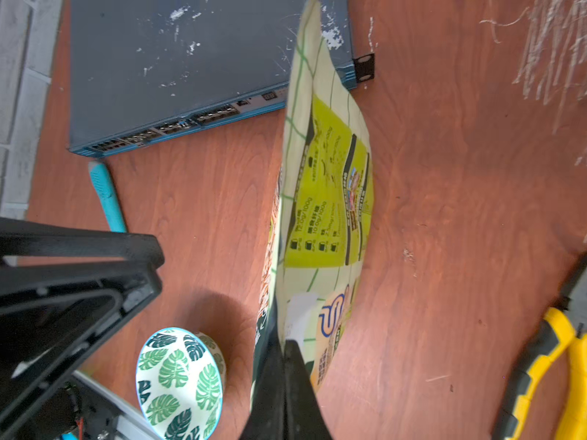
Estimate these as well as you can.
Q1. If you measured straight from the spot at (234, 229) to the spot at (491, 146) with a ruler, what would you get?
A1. About 29.7 cm.

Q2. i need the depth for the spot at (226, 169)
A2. About 33.9 cm.

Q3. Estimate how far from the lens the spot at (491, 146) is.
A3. About 24.7 cm.

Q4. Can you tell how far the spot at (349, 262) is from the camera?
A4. About 17.5 cm.

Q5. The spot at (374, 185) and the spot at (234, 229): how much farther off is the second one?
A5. About 5.2 cm.

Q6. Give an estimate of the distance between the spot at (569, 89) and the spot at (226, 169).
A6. About 36.5 cm.

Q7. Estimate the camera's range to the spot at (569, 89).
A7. About 23.1 cm.

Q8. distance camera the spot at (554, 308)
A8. About 21.8 cm.

